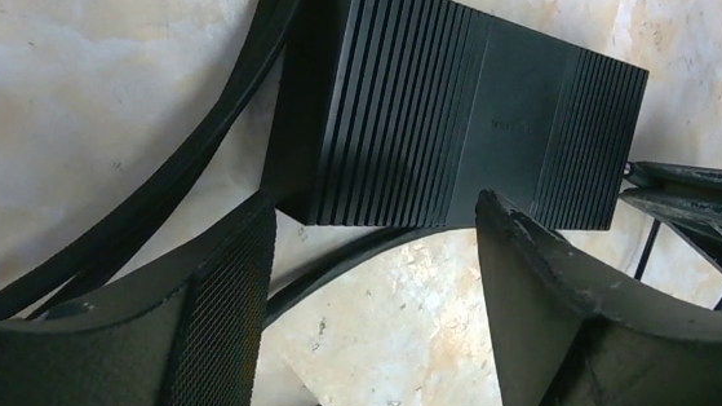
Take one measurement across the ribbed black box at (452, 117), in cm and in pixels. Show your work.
Real size ~ 6.4 cm
Endpoints: (424, 225), (480, 13)
Apparent size = sqrt((480 - 424)**2 + (225 - 13)**2) = 219 px
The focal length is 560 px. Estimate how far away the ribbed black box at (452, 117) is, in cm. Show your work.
Distance = focal length * real size / apparent size = 560 * 6.4 / 219 = 16.4 cm
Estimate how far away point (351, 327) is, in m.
0.192
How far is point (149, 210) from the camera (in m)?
0.140
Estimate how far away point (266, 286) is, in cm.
13.4
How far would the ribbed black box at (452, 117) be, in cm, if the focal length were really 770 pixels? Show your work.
Distance = focal length * real size / apparent size = 770 * 6.4 / 219 = 22.5 cm
